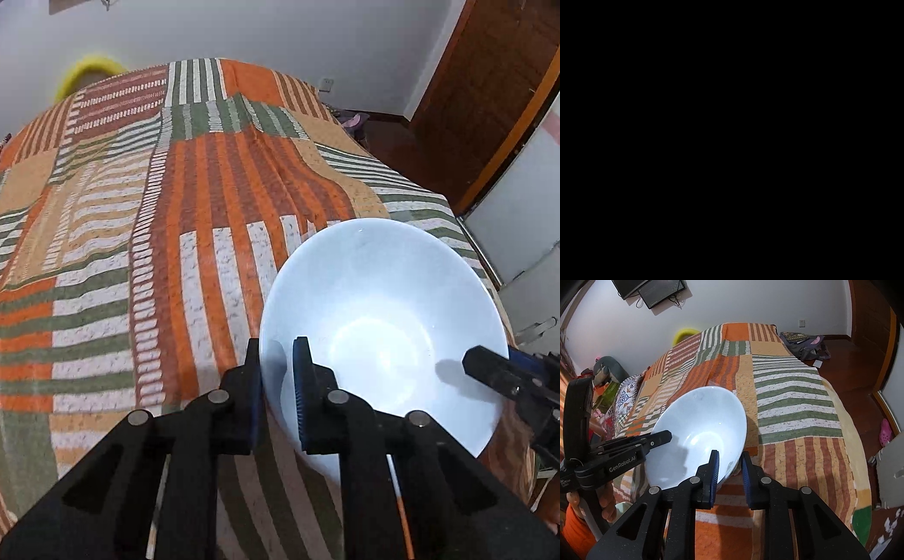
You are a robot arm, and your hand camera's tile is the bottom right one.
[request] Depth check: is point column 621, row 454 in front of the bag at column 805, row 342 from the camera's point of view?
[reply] yes
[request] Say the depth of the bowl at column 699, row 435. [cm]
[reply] 18.7cm
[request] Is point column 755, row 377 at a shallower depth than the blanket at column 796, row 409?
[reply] no
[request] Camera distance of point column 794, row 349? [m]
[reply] 0.973m
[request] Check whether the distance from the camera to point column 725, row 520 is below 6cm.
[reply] no
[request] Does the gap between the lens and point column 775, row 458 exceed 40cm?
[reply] no
